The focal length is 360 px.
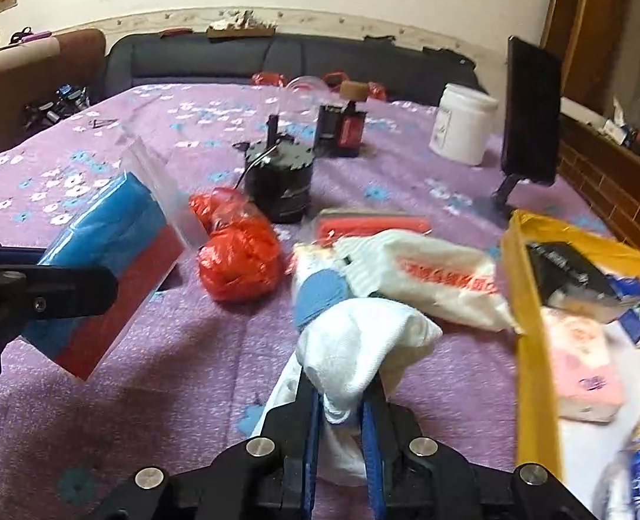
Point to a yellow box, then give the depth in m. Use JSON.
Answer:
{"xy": [531, 346], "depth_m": 0.175}

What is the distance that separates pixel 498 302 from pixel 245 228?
160 millimetres

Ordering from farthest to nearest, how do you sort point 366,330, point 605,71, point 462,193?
1. point 605,71
2. point 462,193
3. point 366,330

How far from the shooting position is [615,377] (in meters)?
0.155

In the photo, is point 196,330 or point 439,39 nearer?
point 196,330

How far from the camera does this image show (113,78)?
1371 mm

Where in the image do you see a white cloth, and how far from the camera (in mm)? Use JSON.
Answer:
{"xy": [363, 346], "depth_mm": 104}

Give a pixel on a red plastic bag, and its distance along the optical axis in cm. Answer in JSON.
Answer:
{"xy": [236, 252], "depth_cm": 20.5}

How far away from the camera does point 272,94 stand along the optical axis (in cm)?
67.9

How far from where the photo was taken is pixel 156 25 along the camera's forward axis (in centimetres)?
146.1

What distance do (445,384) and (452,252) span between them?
2.97 inches

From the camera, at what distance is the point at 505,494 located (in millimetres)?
60

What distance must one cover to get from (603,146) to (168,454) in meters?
1.352

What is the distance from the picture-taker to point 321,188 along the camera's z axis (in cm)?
34.5

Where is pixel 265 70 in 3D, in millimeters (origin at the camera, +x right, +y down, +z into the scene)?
(-238, -810, 1387)

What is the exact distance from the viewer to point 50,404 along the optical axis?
0.451 ft

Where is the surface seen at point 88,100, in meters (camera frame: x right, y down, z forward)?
(-1.094, -0.767, 1.330)

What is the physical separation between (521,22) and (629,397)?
79.37 inches

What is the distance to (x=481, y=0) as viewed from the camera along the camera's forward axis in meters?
1.358

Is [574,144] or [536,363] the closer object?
[536,363]
